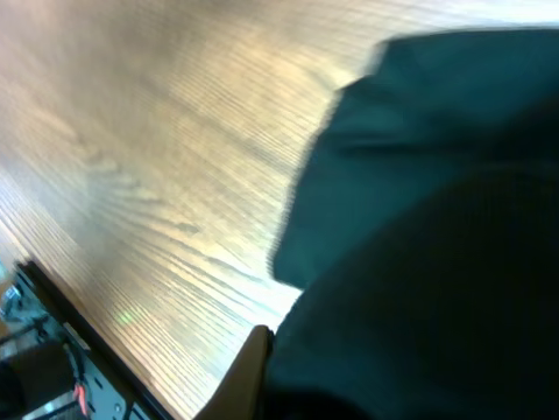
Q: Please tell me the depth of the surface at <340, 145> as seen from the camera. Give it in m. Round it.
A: 0.24
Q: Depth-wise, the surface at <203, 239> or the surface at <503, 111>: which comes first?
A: surface at <503, 111>
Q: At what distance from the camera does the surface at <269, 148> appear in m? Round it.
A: 0.28
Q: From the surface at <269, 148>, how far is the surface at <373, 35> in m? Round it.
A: 0.10
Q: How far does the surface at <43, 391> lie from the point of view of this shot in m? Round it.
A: 0.39
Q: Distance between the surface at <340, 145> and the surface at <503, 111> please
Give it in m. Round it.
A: 0.09
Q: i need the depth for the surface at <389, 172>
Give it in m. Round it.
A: 0.23
